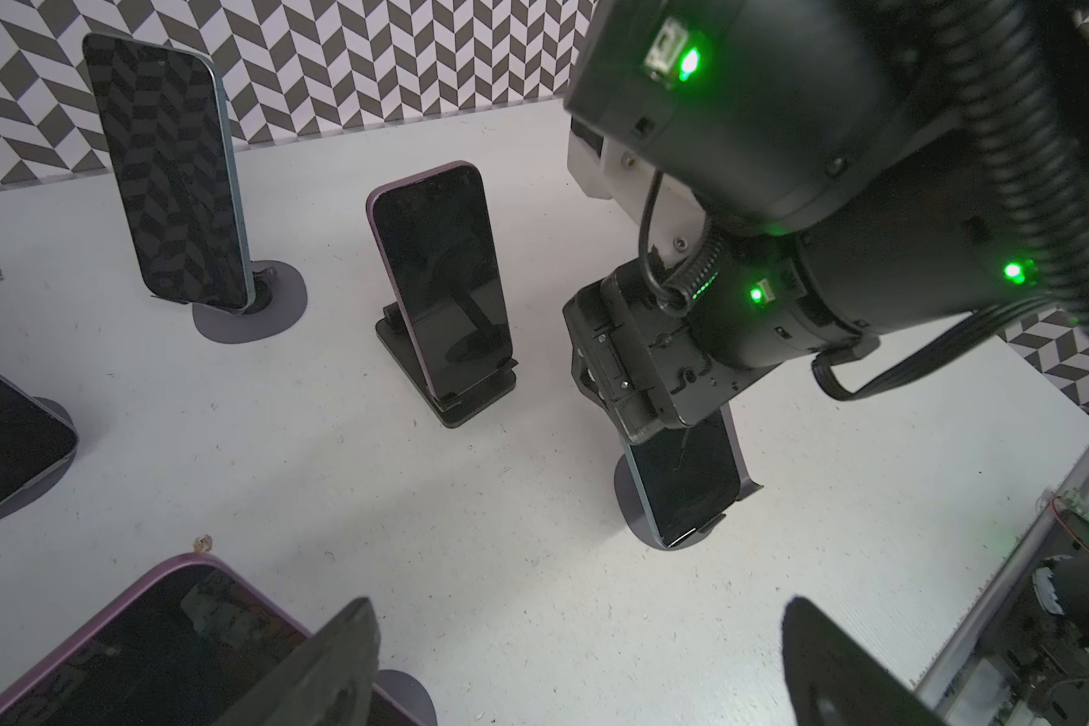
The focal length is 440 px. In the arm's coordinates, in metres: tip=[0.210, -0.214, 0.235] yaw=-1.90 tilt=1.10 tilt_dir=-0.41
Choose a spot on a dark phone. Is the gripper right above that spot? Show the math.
Dark phone: pixel (682, 465)
Where the gripper would land: (507, 681)
Offset right in the image ≈ 0.095 m
Offset up in the image ≈ 0.101 m
Image right, in the arm's axes = (cos(yaw), sin(yaw)) = (cos(-1.90), sin(-1.90)) = (-0.323, -0.946)
Image up, in the arm's axes = (-sin(yaw), cos(yaw)) = (0.946, -0.323)
Move = offset right × image right + offset up × image up = 0.095 × (-0.323, -0.946) + 0.101 × (0.946, -0.323) = (0.065, -0.122) m
New position = tip + move = (0.210, -0.214) + (0.065, -0.122) = (0.275, -0.336) m
Distance to move = √(0.065² + (-0.122)²) = 0.138 m
Lined up (within 0.02 m)? 0.138 ≥ 0.02, so no
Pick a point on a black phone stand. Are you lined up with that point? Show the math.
Black phone stand: pixel (454, 409)
Where the gripper would land: (507, 681)
Offset right in the image ≈ -0.054 m
Offset up in the image ≈ 0.167 m
Image right, in the arm's axes = (cos(yaw), sin(yaw)) = (cos(-1.90), sin(-1.90)) = (-0.323, -0.946)
Image up, in the arm's axes = (-sin(yaw), cos(yaw)) = (0.946, -0.323)
Move = offset right × image right + offset up × image up = -0.054 × (-0.323, -0.946) + 0.167 × (0.946, -0.323) = (0.175, -0.003) m
New position = tip + move = (0.210, -0.214) + (0.175, -0.003) = (0.385, -0.217) m
Distance to move = √(0.175² + (-0.003)²) = 0.175 m
Lined up (within 0.02 m)? 0.175 ≥ 0.02, so no
